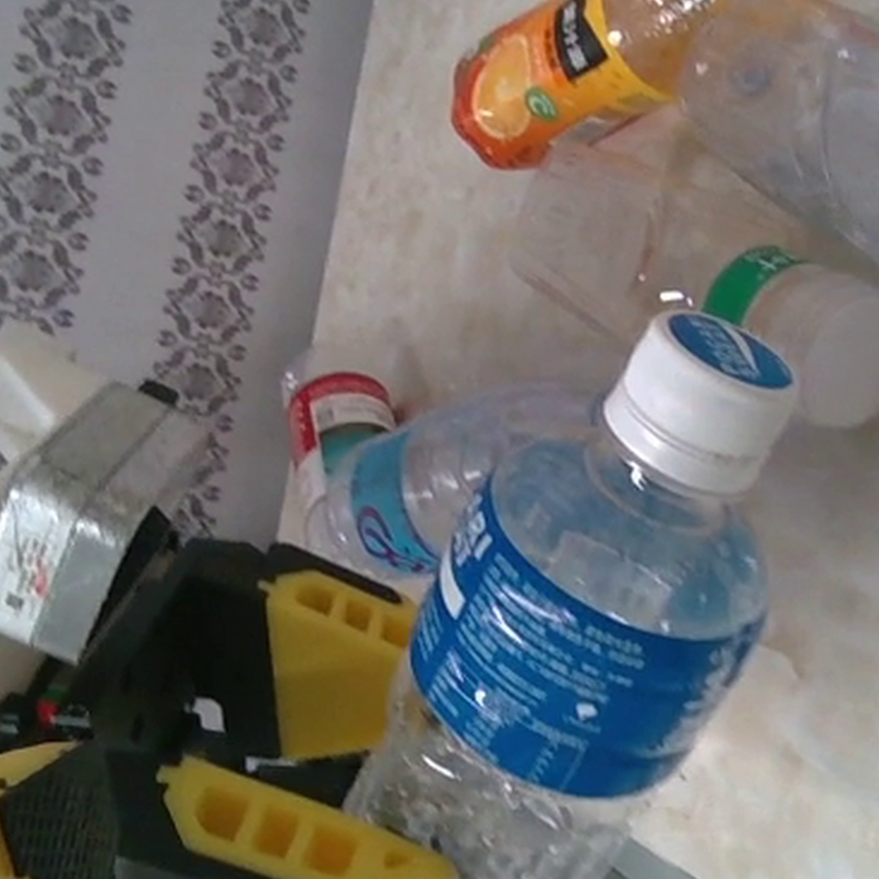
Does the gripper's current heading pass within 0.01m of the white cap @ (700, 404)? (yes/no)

No.

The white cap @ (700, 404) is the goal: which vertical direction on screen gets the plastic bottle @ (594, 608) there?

Up.

